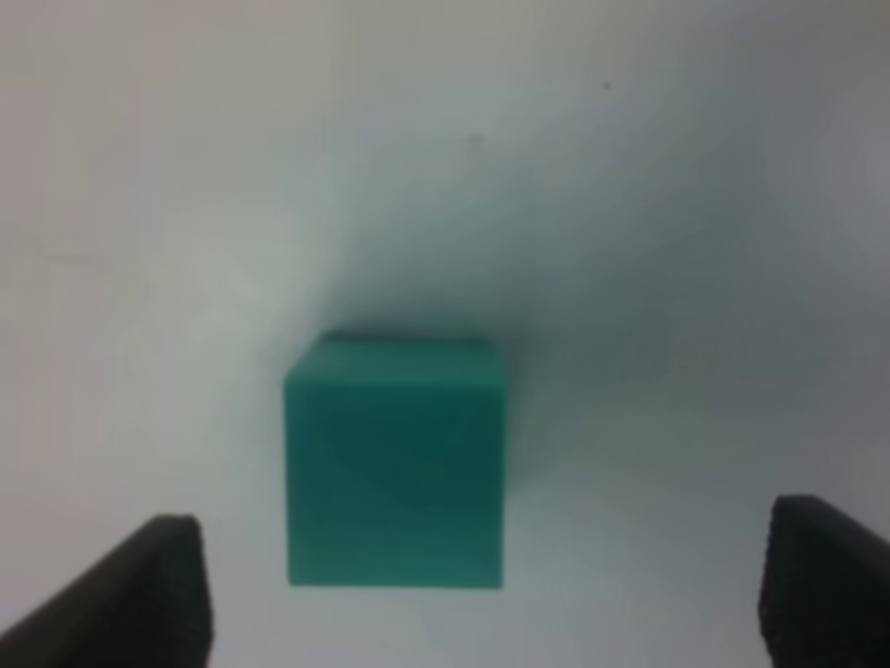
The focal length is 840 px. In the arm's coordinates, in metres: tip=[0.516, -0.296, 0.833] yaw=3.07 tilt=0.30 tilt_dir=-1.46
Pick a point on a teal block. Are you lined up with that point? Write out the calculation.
Teal block: at (397, 461)
Spot straight below the gripper: (465, 479)
Error right in the picture ≈ -0.012 m
Error up in the picture ≈ 0.003 m
Picture right, in the arm's axes = (cos(yaw), sin(yaw)) = (cos(3.07), sin(3.07)) = (-0.997, 0.072)
Picture up, in the arm's axes = (-sin(yaw), cos(yaw)) = (-0.072, -0.997)
Move = error right · picture right + error up · picture up = -0.012 · (-0.997, 0.072) + 0.003 · (-0.072, -0.997) = (0.012, -0.004) m
Goal = tip + move = (0.516, -0.296) + (0.012, -0.004) = (0.528, -0.300) m
Length of the move = √(0.012² + (-0.004)²) = 0.013 m
Lined up (within 0.02 m)? 0.013 < 0.02, so yes
